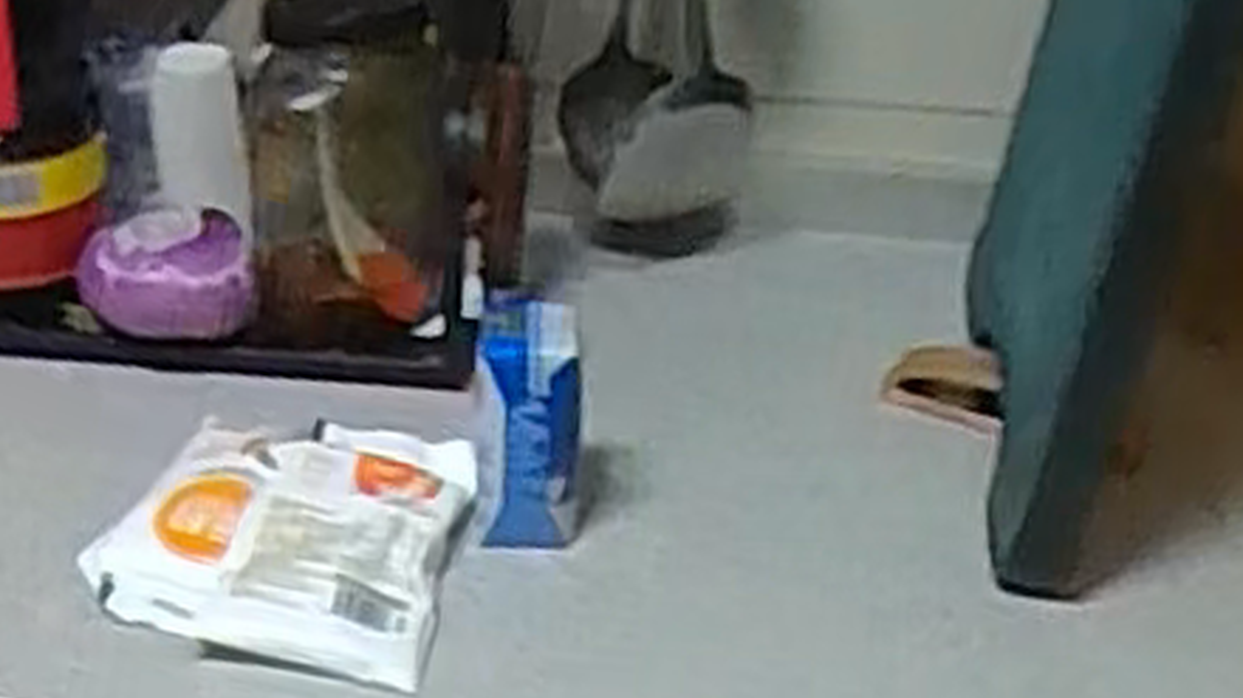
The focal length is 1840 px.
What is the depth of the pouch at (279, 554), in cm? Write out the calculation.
Opposite edges: (79, 554), (433, 636)
Actual size ~ 16.3 cm
Size in the image = sqrt((433 - 79)**2 + (636 - 554)**2) = 363 px
Depth = focal length * actual size / size in the image = 1840 * 16.3 / 363 = 82.6 cm
